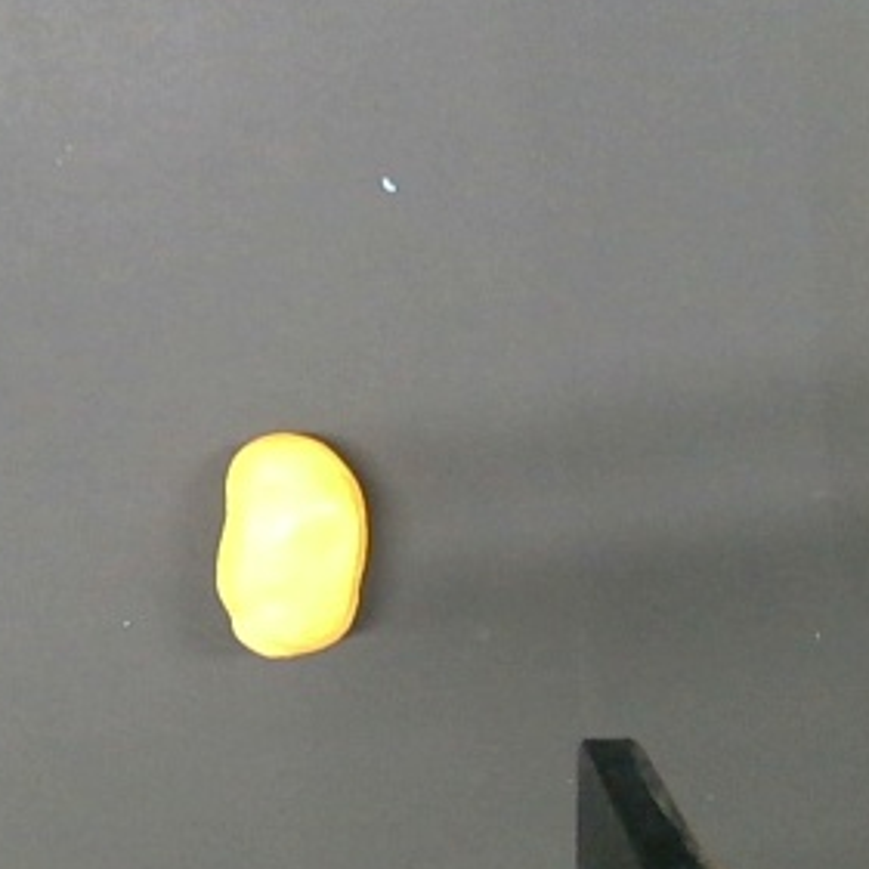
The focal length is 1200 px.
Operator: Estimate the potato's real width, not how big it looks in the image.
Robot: ~0.062 meters.
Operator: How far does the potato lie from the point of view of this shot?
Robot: ~0.478 meters.
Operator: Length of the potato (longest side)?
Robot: ~0.094 meters.
